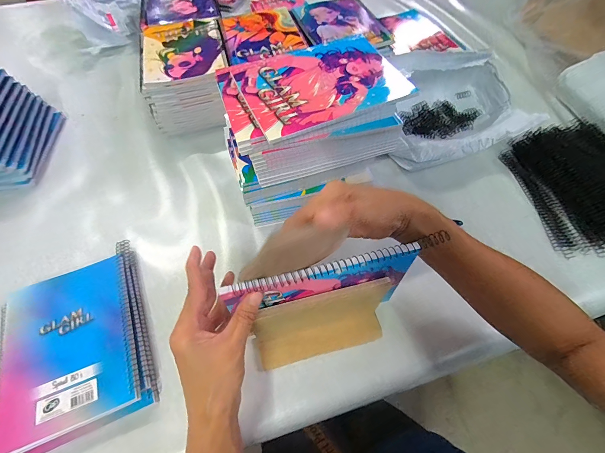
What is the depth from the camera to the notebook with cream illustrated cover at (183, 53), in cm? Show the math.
Edges: (140, 62), (224, 50)
Actual size across the line of sight ~ 16.1 cm
Apparent size = sqrt((224 - 140)**2 + (62 - 50)**2) = 85 px
Focal length ~ 300 px
Distance from the camera = focal length * actual size / apparent size = 300 * 16.1 / 85 = 56.8 cm
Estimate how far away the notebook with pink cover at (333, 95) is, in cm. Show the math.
Edges: (247, 108), (391, 64)
Actual size across the line of sight ~ 18.9 cm
Apparent size = sqrt((391 - 247)**2 + (108 - 64)**2) = 151 px
Distance from the camera = focal length * actual size / apparent size = 300 * 18.9 / 151 = 37.5 cm
